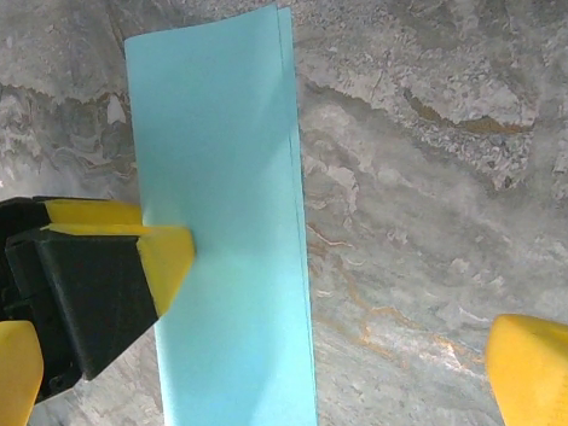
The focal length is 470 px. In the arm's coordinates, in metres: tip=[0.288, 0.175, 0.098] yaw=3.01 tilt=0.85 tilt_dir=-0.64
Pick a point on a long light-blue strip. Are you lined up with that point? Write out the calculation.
Long light-blue strip: pixel (222, 235)
Where the gripper would land if lowered straight down: (446, 256)
Gap right in the image ≈ -0.104 m
Gap up in the image ≈ -0.007 m (measured parallel to the ground, though from here the point appears above the landing spot)
Image right, in the arm's axes = (cos(yaw), sin(yaw)) = (cos(3.01), sin(3.01)) = (-0.991, 0.131)
Image up, in the arm's axes = (-sin(yaw), cos(yaw)) = (-0.131, -0.991)
Move = gap right × image right + gap up × image up = -0.104 × (-0.991, 0.131) + (-0.007) × (-0.131, -0.991) = (0.104, -0.007) m
Target = tip + move = (0.288, 0.175) + (0.104, -0.007) = (0.392, 0.168) m
Distance to move = √(0.104² + (-0.007)²) = 0.104 m
Lined up (within 0.02 m)? 0.104 ≥ 0.02, so no
